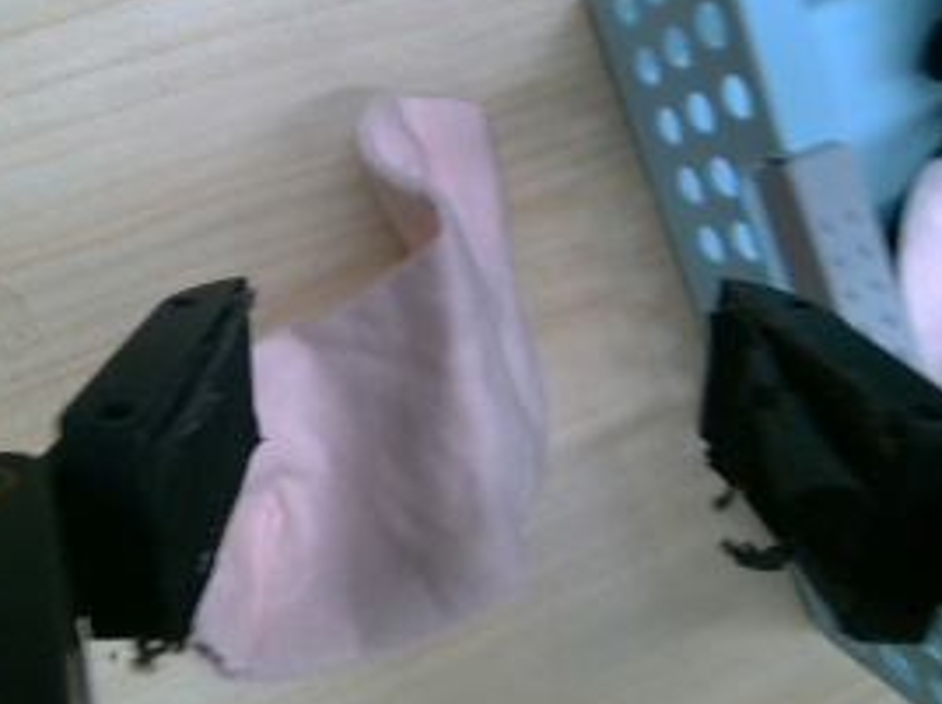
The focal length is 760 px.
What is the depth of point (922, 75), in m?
0.211
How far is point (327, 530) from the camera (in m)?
0.194
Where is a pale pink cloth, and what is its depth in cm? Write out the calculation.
Position in the image: (372, 548)
Edges: (344, 662), (464, 103)
Size in pixels = √((464 - 344)² + (662 - 103)²) = 572 px
Physical size ≈ 14.6 cm
Depth = focal length × physical size / size in pixels = 760 × 14.6 / 572 = 19.4 cm
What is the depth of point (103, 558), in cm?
7.1
